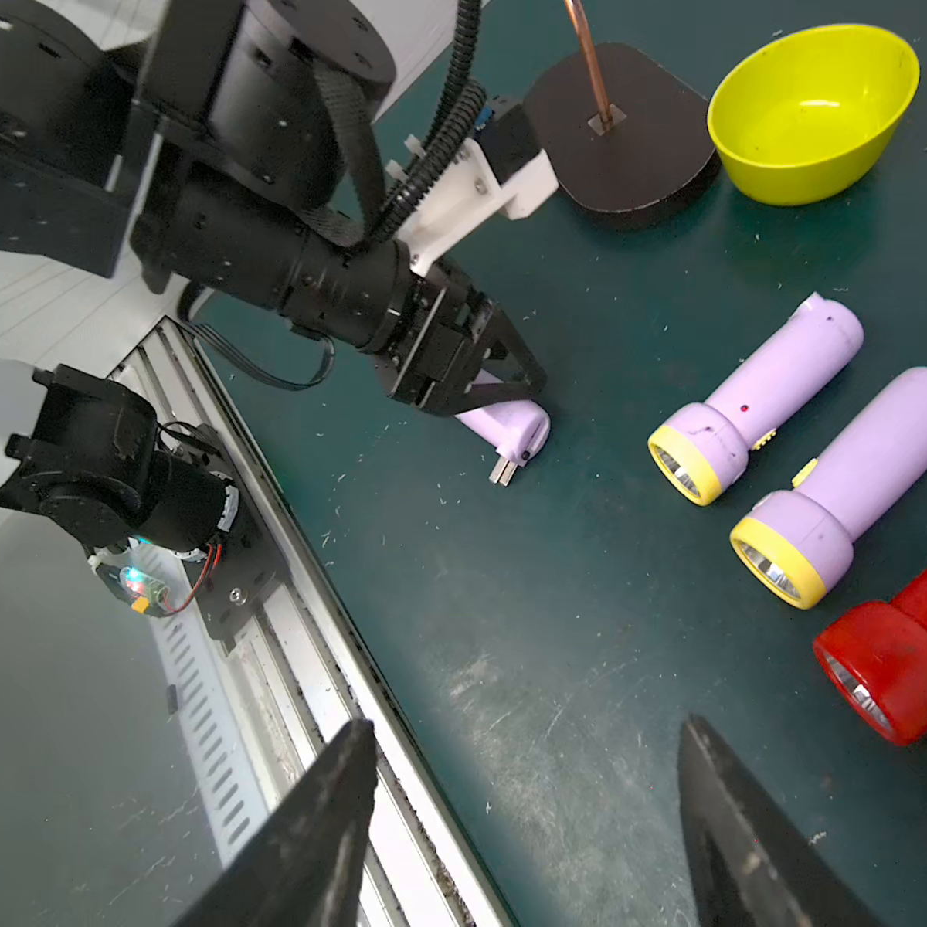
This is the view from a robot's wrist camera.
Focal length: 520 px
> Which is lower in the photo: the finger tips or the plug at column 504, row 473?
The finger tips.
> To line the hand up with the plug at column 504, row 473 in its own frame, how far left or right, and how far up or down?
Left by 1.0 centimeters and down by 7.6 centimeters.
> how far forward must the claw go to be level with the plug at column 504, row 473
23.9 centimeters.
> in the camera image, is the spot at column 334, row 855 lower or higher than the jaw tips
Lower.
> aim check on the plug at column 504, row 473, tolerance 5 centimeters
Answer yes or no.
No.
